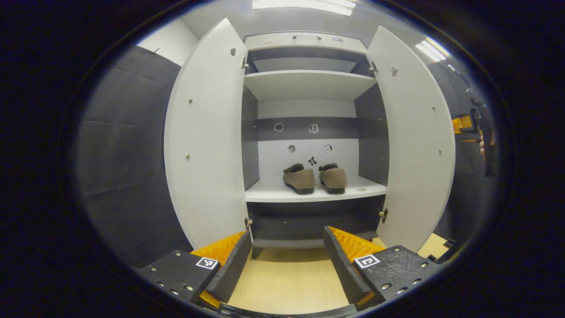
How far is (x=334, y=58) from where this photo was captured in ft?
1.353

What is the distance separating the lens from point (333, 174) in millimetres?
397

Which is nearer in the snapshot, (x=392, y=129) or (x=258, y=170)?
(x=392, y=129)

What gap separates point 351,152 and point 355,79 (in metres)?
0.403

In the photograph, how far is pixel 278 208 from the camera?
720 millimetres

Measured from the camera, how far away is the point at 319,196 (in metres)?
0.411

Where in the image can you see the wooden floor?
[287,278]

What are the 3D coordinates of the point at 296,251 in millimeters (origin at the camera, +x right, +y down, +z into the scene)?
(66, 485, 529)

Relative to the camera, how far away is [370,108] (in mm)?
490

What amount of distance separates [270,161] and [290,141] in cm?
15.4

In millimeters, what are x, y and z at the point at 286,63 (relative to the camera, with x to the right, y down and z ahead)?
(17, -481, 478)

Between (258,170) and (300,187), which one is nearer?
(300,187)

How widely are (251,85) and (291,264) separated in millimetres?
871

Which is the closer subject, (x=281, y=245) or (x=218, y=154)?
(x=218, y=154)

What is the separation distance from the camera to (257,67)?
502 mm

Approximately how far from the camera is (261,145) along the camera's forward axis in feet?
2.332

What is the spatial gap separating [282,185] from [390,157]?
0.445m

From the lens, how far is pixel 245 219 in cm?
42.5
